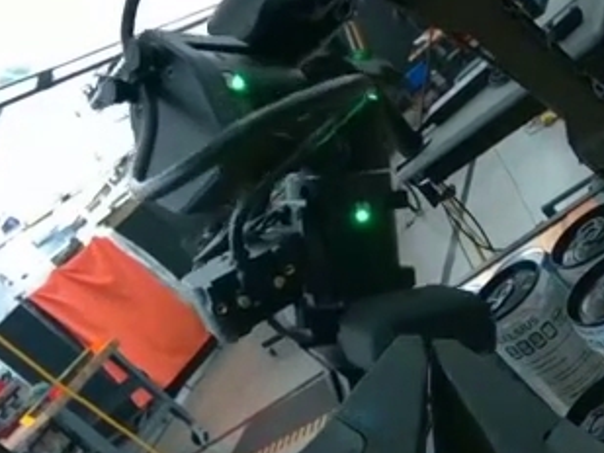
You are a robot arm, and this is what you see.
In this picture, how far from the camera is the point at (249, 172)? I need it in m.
0.273 metres
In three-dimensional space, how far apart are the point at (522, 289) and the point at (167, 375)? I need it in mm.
5172 millimetres
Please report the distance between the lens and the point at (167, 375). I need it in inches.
206.7 inches
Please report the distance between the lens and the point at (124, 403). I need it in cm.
475.9 centimetres
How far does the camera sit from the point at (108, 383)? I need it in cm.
476.0 centimetres
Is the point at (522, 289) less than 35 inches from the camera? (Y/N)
Y
